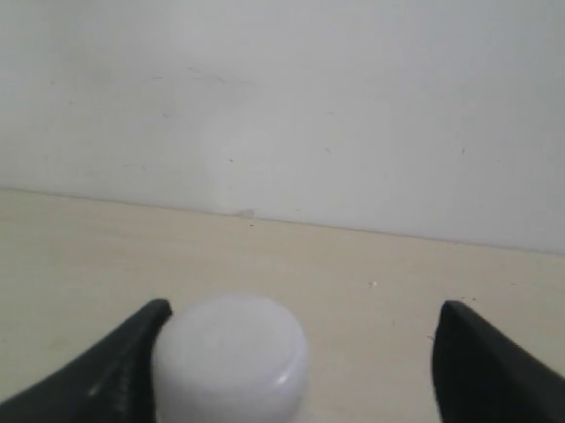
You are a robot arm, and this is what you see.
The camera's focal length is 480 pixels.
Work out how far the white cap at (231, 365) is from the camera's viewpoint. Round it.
Approx. 9 cm
